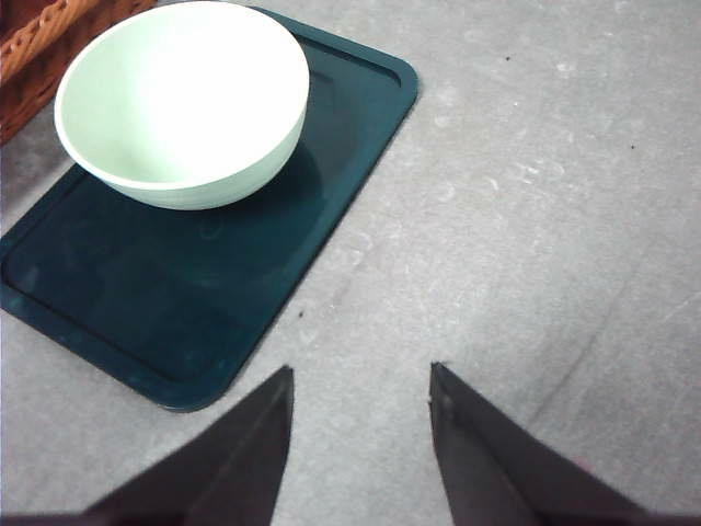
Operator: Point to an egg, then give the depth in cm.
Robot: I can't answer that: there isn't an egg in the photo.
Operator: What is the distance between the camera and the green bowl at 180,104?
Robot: 31.4 cm
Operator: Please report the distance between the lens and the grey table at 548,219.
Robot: 29.9 cm
